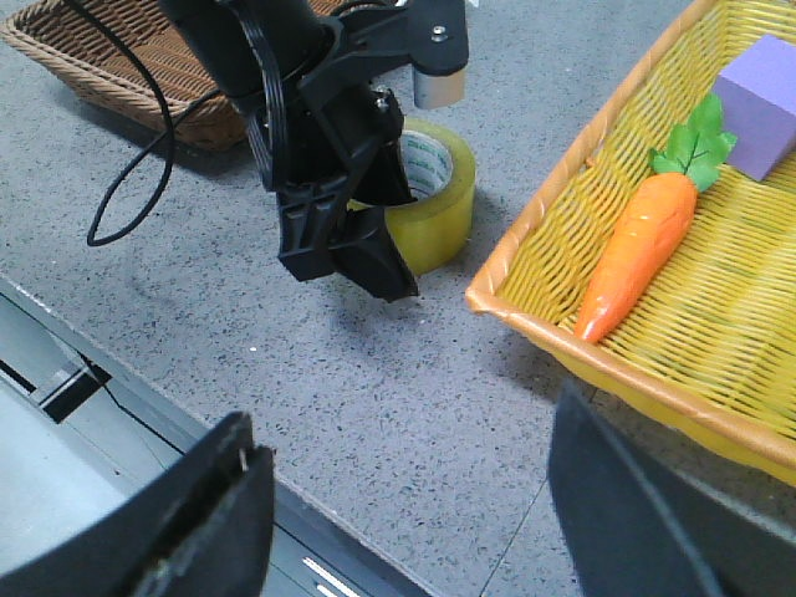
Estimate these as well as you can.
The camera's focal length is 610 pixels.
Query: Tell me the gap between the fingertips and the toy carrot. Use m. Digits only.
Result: 0.298
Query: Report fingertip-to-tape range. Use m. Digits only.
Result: 0.262
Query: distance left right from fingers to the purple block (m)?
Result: 0.224 right
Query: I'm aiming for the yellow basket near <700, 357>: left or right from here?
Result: right
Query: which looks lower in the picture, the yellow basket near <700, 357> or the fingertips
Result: the fingertips
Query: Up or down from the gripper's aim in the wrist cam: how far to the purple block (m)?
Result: 0.050 up
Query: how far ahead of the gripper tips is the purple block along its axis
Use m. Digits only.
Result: 0.314
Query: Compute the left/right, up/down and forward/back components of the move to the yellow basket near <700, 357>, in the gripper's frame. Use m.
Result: 0.164 right / 0.086 down / 0.207 forward
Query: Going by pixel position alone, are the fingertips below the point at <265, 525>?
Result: no
